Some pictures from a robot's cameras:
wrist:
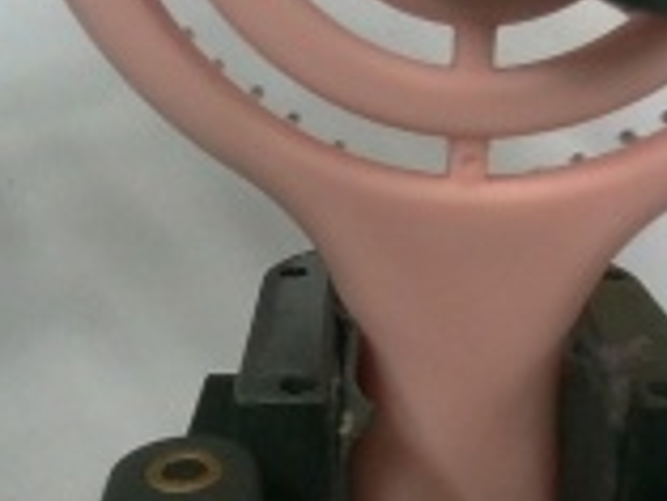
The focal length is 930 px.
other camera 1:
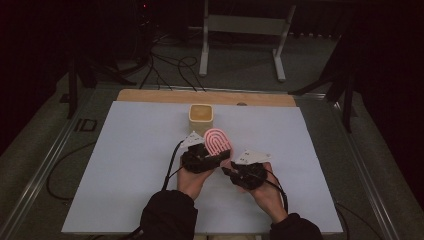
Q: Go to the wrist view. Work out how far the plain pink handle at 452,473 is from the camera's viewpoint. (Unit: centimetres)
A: 8.2 centimetres.
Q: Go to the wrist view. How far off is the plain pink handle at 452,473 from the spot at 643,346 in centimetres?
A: 2.0 centimetres.
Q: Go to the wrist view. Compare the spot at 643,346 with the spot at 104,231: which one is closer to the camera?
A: The spot at 643,346.
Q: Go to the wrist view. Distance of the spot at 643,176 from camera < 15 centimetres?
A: Yes.
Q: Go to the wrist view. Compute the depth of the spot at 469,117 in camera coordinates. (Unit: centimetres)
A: 6.6 centimetres.
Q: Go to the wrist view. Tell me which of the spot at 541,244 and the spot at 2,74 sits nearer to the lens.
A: The spot at 541,244.
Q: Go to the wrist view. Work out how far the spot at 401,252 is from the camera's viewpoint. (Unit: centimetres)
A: 7.3 centimetres.
